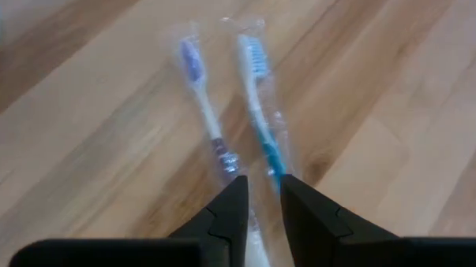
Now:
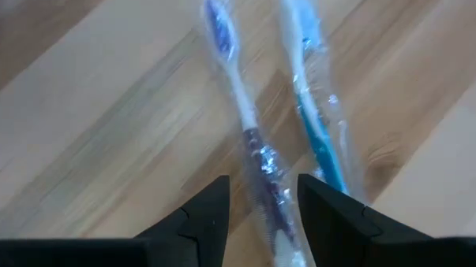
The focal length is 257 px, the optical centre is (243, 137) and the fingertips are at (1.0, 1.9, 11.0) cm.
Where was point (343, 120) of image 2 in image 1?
[286, 131]
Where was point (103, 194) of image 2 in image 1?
[95, 197]
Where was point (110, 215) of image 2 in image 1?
[102, 213]
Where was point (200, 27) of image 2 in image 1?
[174, 60]
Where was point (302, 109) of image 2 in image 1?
[256, 123]
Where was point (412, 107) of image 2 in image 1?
[338, 119]
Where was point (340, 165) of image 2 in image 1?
[286, 164]
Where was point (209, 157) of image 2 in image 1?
[184, 161]
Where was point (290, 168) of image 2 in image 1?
[248, 168]
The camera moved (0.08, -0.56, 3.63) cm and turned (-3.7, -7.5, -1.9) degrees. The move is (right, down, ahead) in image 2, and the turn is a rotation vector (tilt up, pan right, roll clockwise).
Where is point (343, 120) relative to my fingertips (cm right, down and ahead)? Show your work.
Same point in image 1: (286, 131)
Lens distortion: small
Without the rotation = (286, 131) rotated by (3.7, 7.5, 1.9) degrees = (322, 116)
Shift in x = 322 - 343 = -21 px
Pixels from centre = 322 - 243 = 79 px
Depth = (focal length * move right - pixels from centre * move ahead) / shift = (257 * 0.08 - 79 * 3.63) / (-21) = (20.56 - 286.77) / (-21) = -266.21 / (-21) = 12.7 cm
Right of the camera = (x - centre x) * depth / focal length = (343 - 243) * 12.7 / 257 = 4.9 cm
Down from the camera = (y - centre y) * depth / focal length = (120 - 137) * 12.7 / 257 = -0.8 cm
Offset = (right, down, depth) - fingertips = (4.9, -0.8, 12.7) - (1.0, 1.9, 11.0) = (3.9, -2.7, 1.7) cm
Between the fingers? no
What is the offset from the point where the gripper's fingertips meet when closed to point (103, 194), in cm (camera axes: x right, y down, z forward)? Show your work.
Same point in image 1: (95, 197)
Lens distortion: small
Without the rotation = (95, 197) rotated by (3.7, 7.5, 1.9) degrees = (137, 173)
Shift in x = 137 - 103 = 34 px
Pixels from centre = 137 - 243 = -106 px
Depth = (focal length * move right - pixels from centre * move ahead) / shift = (257 * 0.08 - (-106) * 3.63) / 34 = (20.56 - (-384.78)) / 34 = 405.34 / 34 = 11.9 cm
Right of the camera = (x - centre x) * depth / focal length = (103 - 243) * 11.9 / 257 = -6.5 cm
Down from the camera = (y - centre y) * depth / focal length = (194 - 137) * 11.9 / 257 = 2.6 cm
Offset = (right, down, depth) - fingertips = (-6.5, 2.6, 11.9) - (1.0, 1.9, 11.0) = (-7.5, 0.7, 0.9) cm
Between the fingers? no
